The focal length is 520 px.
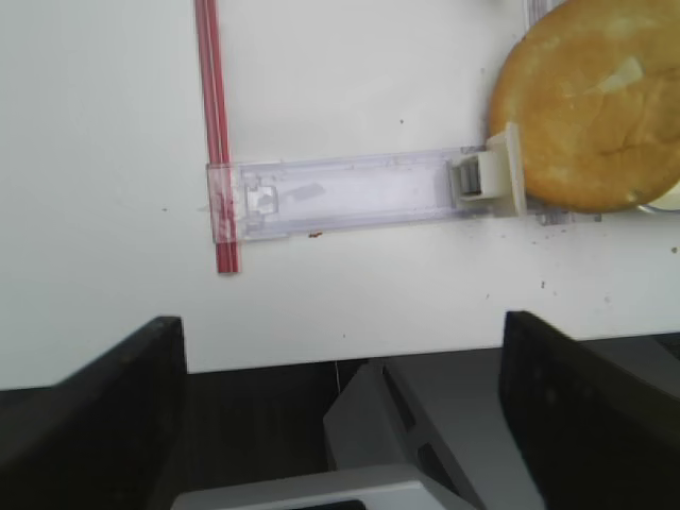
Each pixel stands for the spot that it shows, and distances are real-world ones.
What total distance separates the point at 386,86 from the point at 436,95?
0.026m

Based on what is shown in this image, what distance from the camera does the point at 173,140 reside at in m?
0.258

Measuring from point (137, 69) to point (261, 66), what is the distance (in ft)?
0.198

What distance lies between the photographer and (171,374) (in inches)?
4.38

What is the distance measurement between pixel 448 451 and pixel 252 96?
42.6 cm

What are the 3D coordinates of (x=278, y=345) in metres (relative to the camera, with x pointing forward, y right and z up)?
(0.261, -0.031, -0.058)

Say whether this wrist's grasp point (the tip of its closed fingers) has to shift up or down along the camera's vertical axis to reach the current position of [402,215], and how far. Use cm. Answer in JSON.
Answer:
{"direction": "up", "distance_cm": 3.6}

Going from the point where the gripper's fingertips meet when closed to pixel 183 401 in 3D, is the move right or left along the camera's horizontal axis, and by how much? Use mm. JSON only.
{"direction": "left", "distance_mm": 37}

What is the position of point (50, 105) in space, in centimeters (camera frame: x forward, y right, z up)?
(25.5, -14.1, 6.1)

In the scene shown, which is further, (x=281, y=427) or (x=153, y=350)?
(x=281, y=427)

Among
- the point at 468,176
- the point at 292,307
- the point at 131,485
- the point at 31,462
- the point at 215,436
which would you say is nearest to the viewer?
the point at 31,462

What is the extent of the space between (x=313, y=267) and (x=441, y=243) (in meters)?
0.066

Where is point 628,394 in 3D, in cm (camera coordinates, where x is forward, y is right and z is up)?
(8.1, 4.4, -2.5)

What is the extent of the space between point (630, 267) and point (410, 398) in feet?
1.407

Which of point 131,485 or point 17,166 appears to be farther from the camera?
point 17,166

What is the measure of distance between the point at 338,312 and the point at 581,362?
6.99 inches

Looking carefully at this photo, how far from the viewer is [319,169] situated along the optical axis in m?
0.262

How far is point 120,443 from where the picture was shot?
89 millimetres

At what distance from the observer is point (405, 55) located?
26.3cm

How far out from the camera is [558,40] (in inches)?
9.05

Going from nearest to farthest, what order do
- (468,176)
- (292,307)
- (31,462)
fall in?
1. (31,462)
2. (468,176)
3. (292,307)

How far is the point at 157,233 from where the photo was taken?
0.258 meters

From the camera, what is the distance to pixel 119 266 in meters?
0.257

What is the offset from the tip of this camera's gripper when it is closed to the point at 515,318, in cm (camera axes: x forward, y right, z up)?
(-0.8, 3.7, 0.9)

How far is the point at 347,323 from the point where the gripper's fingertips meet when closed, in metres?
0.143

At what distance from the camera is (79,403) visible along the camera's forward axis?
0.080 metres

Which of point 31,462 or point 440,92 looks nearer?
point 31,462
